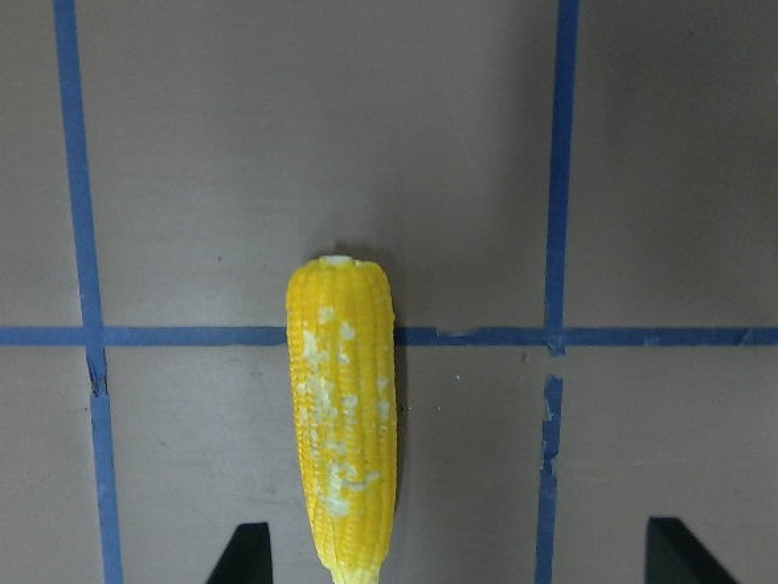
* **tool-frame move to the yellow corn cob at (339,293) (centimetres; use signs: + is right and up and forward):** -4.2, 5.4, 11.5
